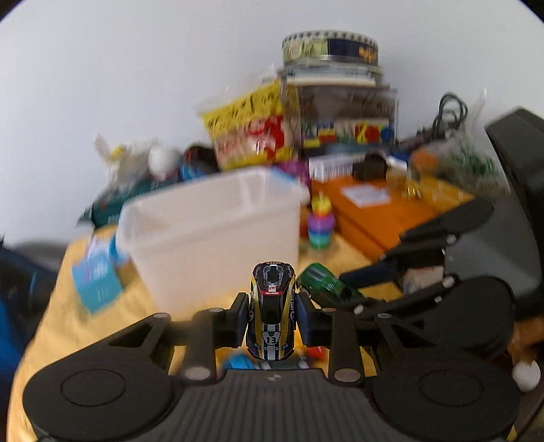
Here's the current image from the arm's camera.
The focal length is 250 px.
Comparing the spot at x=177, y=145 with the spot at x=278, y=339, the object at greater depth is the spot at x=177, y=145.
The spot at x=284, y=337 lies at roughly 13.1 cm from the camera.
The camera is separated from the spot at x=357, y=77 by 44.7 cm.
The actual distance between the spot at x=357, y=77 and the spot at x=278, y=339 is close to 55.0 cm.
